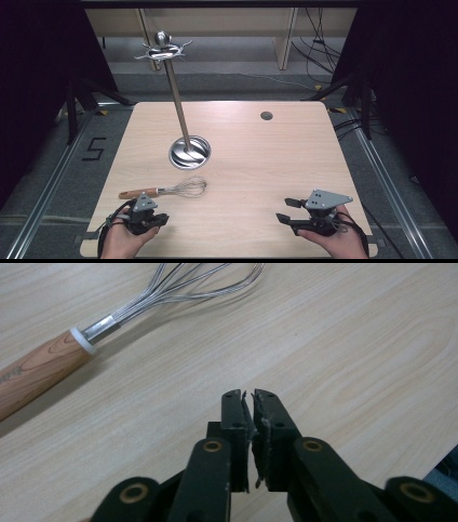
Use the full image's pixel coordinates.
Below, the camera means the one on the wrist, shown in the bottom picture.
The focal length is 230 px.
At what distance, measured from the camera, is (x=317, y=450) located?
66mm

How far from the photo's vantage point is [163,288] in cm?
17.9

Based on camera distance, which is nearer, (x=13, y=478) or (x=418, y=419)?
(x=13, y=478)

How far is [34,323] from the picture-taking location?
166 millimetres

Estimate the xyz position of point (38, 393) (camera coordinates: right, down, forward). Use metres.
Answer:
(-0.115, 0.001, 0.141)

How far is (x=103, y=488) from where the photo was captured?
5.06 inches

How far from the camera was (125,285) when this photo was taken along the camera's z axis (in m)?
0.180

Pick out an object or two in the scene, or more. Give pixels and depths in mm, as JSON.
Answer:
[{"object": "whisk", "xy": [81, 344], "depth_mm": 143}]

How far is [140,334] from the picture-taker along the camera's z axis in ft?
0.541

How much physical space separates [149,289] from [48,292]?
78mm

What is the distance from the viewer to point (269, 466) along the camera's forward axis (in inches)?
2.97

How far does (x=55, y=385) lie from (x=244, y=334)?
130mm

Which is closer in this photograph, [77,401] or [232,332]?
[77,401]

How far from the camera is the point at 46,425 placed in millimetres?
139

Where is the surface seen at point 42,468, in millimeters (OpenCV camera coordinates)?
(-103, 43, 130)

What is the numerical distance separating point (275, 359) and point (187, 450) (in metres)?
0.086

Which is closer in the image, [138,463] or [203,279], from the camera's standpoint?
[138,463]

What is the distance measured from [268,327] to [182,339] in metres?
0.065
